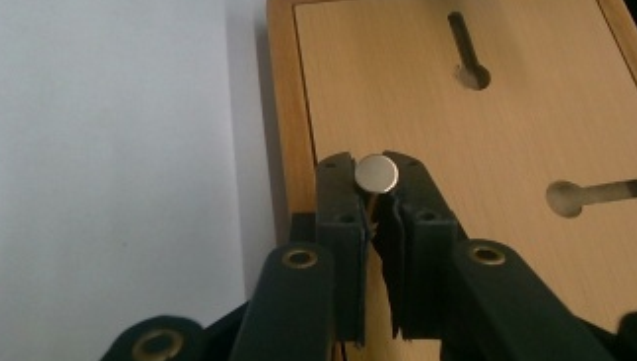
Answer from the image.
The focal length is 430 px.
Where along the depth axis is the spot at pixel <543, 148>, counting from the camera, in meters? Digits only.
Answer:
0.103
Next: the spot at pixel <590, 208> or the spot at pixel <208, 50>, which is closer to the camera?
Answer:
spot at pixel <590, 208>
How much farther from the viewer is the spot at pixel <559, 62> than the spot at pixel <375, 219>, in meters? Digits only.
Answer:
0.028
